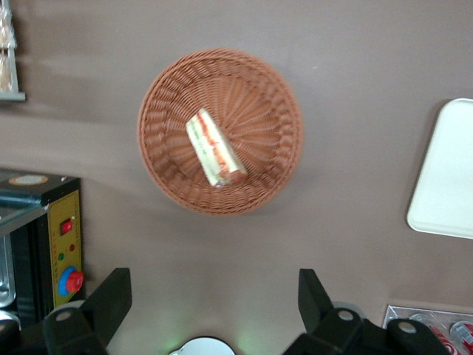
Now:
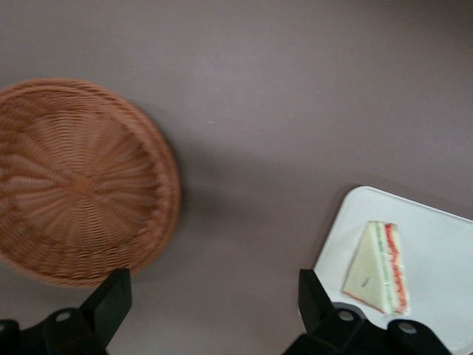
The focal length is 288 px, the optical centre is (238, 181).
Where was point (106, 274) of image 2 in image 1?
[249, 202]
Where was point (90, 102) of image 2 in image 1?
[224, 66]
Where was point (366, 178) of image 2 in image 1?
[459, 91]
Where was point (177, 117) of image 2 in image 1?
[286, 68]
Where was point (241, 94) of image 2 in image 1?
[337, 38]
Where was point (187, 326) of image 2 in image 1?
[310, 247]
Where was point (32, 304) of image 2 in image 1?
[188, 240]
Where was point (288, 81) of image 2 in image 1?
[377, 18]
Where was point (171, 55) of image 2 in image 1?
[277, 18]
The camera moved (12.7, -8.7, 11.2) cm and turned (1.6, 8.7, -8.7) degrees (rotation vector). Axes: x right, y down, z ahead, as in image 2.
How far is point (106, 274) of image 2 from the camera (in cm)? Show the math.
Same point in image 1: (249, 202)
Lens distortion: small
With the camera's turn undone = (249, 202) rotated by (-1.6, -8.7, 8.7) degrees = (201, 208)
Shift in x = 201 − 106 = 95 px
Pixels from centre = 201 − 238 = -37 px
Depth = (focal length × move right − pixels from centre × move ahead) / shift = (288 × 12.7 − (-37) × 11.2) / 95 = (3657.6 − (-414.4)) / 95 = 4072 / 95 = 42.9 cm
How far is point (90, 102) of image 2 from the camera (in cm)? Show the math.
Same point in image 1: (224, 66)
Lens distortion: small
With the camera's turn undone = (224, 66) rotated by (-1.6, -8.7, 8.7) degrees = (197, 70)
Shift in x = 197 − 90 = 107 px
Pixels from centre = 197 − 238 = -41 px
Depth = (focal length × move right − pixels from centre × move ahead) / shift = (288 × 12.7 − (-41) × 11.2) / 107 = (3657.6 − (-459.2)) / 107 = 4116.8 / 107 = 38.5 cm
